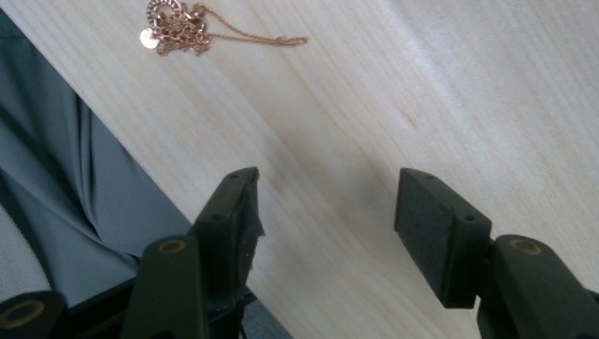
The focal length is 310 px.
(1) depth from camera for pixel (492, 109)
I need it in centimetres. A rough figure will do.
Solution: From the lens, pixel (492, 109) is about 11 centimetres away.
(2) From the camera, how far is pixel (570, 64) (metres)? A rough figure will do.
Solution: The range from the camera to pixel (570, 64) is 0.10 metres.
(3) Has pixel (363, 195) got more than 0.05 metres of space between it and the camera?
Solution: yes
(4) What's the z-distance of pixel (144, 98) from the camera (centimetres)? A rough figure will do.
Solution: The distance between the lens and pixel (144, 98) is 12 centimetres.
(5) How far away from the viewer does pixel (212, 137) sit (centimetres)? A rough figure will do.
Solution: Pixel (212, 137) appears at a camera distance of 12 centimetres.
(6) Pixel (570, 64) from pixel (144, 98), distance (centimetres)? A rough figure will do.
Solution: A string stretched from pixel (570, 64) to pixel (144, 98) would measure 15 centimetres.
